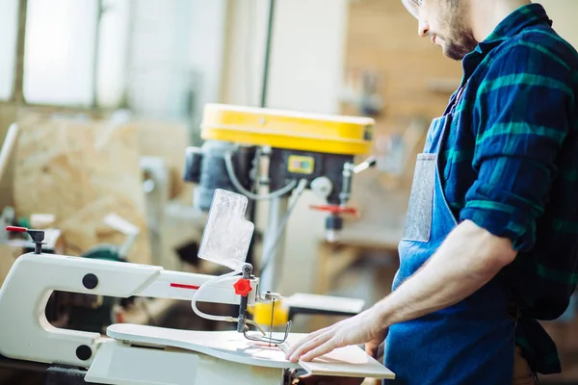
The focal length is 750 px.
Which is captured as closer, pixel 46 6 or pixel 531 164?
pixel 531 164

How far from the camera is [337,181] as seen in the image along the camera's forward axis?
247 cm

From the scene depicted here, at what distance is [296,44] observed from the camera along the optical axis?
17.2 feet

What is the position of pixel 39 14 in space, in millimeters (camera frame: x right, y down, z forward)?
(-1153, -823, 3463)

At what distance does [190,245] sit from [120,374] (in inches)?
109

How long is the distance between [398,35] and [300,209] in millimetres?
1371

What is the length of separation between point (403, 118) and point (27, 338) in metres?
3.98

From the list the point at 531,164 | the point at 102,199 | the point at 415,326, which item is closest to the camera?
the point at 531,164

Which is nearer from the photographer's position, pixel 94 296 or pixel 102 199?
pixel 94 296

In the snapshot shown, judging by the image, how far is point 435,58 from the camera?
16.6 feet

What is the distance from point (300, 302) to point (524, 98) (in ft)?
4.19

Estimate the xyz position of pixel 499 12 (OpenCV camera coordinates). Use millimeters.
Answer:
(378, -323, 1345)

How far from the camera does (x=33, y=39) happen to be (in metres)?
3.44

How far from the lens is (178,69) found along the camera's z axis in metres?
5.08

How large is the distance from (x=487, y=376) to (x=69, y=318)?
1.30m

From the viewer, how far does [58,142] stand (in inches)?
115

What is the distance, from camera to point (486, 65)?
1.29m

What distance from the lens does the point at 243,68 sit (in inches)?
212

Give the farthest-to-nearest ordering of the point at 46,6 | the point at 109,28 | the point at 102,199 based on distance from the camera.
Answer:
the point at 109,28 > the point at 46,6 > the point at 102,199

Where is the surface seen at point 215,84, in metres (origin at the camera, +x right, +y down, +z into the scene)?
(-0.52, -0.77, 5.29)

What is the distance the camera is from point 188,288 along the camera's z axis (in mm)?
1489

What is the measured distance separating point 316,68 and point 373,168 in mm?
813

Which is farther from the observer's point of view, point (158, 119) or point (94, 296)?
point (158, 119)
